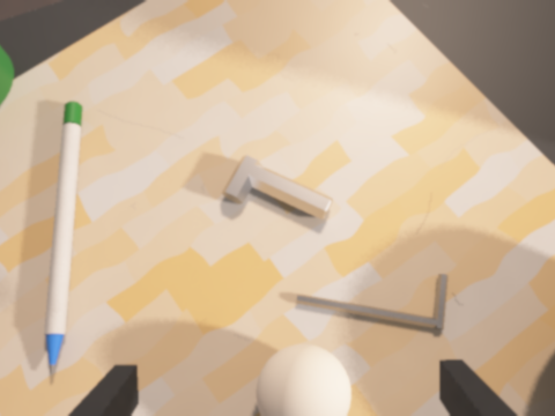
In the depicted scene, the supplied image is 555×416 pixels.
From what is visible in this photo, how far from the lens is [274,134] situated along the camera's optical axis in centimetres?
23.4

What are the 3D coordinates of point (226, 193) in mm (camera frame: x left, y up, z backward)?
(20, 6, -219)

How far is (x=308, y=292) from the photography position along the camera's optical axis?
0.211 meters

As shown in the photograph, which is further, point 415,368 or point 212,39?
point 212,39

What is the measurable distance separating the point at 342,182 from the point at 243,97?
58 millimetres

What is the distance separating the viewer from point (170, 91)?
243 millimetres

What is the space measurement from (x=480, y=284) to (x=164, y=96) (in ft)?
0.497

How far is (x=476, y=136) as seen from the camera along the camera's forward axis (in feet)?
0.756

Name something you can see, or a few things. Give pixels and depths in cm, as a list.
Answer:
- pen [63,231]: 21.5 cm
- hex key [384,312]: 20.5 cm

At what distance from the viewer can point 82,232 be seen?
0.730 feet

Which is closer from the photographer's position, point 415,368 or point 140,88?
point 415,368

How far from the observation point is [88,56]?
25.0 centimetres

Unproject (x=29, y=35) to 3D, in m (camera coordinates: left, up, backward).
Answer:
(0.114, 0.079, -0.255)

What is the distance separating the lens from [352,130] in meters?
0.234

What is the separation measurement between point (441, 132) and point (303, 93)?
0.061 meters

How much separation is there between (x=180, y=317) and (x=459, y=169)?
12.6 centimetres

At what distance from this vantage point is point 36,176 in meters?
0.231
